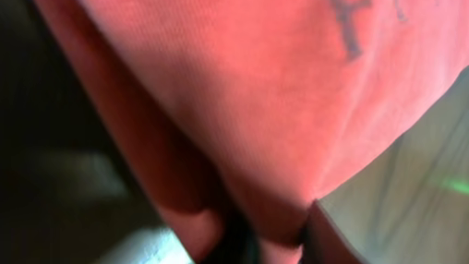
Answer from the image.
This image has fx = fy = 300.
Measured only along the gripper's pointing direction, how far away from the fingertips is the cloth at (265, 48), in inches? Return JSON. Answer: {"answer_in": 1.6}
